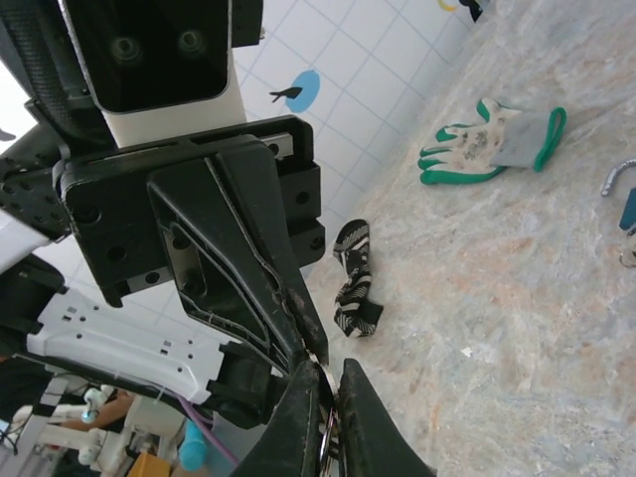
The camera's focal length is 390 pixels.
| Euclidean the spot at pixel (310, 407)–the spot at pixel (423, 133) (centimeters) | 65.1 |
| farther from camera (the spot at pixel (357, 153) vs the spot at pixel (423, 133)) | spot at pixel (357, 153) |
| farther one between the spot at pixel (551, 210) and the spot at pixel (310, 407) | spot at pixel (551, 210) |
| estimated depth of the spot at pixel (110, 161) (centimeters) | 13.5 |
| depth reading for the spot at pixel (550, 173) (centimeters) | 39.1 |
